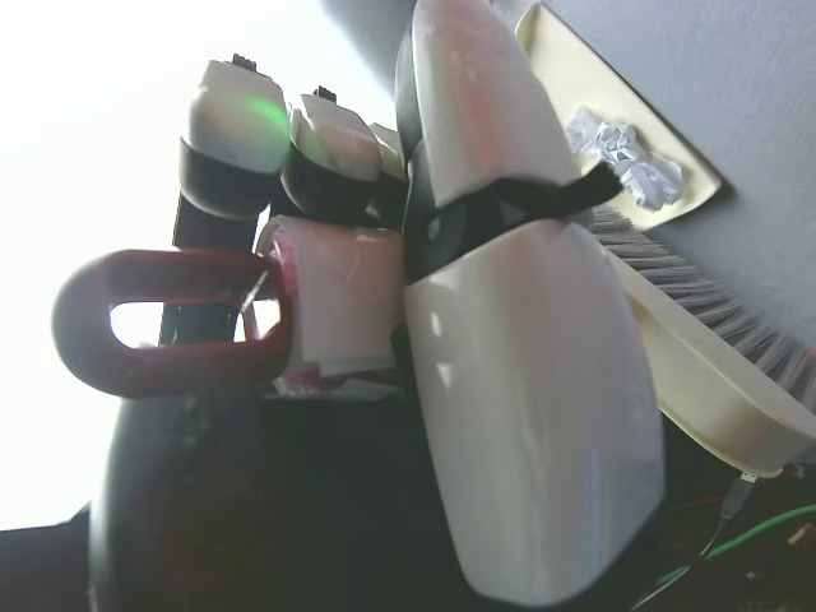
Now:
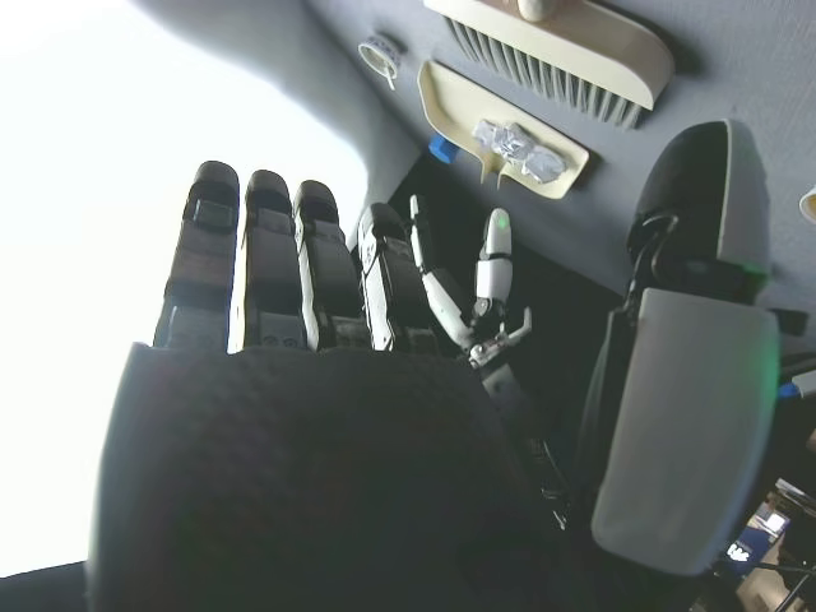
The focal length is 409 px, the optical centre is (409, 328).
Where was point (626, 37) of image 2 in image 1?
out of view
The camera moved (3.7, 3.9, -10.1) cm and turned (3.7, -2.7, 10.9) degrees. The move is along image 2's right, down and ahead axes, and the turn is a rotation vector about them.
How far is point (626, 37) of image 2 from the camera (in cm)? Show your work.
Match in image 1: out of view, so can't triangulate
Estimated depth ≈ 21.7 cm
